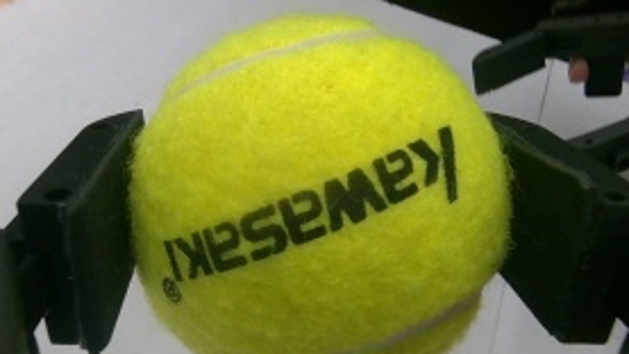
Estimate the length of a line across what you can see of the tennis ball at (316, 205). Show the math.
Actual size: about 5.1 cm
Edge pixels: (151, 118), (480, 292)
Apparent size = sqrt((480 - 151)^2 + (292 - 118)^2) = 372 px
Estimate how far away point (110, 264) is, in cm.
7.6
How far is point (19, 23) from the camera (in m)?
0.359
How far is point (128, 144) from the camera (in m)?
0.085
